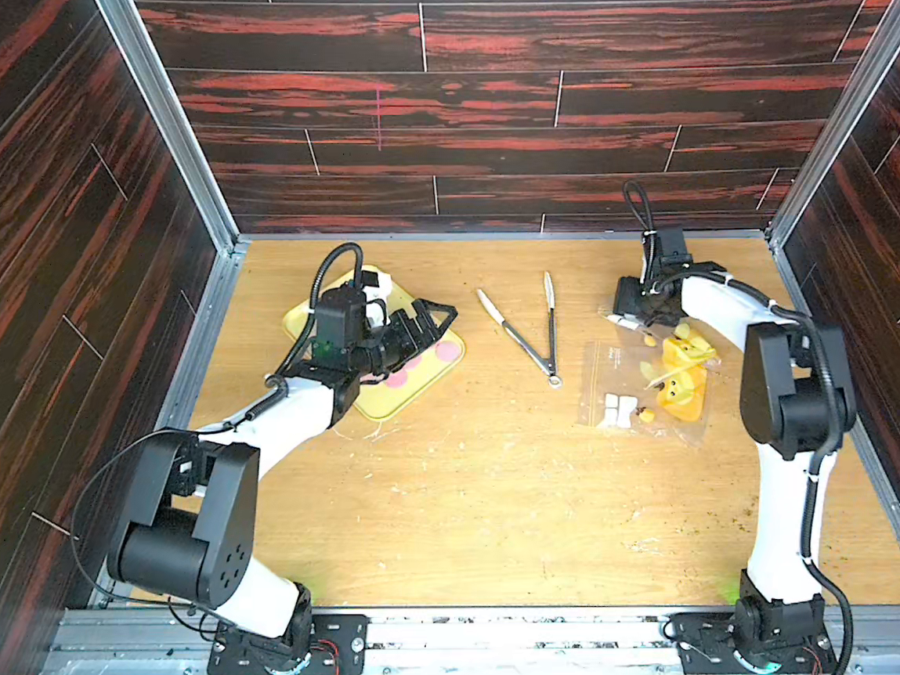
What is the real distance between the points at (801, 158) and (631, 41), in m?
0.45
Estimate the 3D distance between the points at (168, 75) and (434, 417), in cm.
72.5
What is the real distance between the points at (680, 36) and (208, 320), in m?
0.99
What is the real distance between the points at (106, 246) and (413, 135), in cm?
52.3
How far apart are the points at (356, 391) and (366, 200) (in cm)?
55.9
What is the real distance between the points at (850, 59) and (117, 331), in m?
1.25
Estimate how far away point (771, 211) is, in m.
1.21
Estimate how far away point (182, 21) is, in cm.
88.7
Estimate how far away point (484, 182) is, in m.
1.12
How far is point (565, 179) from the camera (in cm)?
112.6
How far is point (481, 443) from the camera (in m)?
0.93
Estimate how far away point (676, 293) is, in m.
0.79
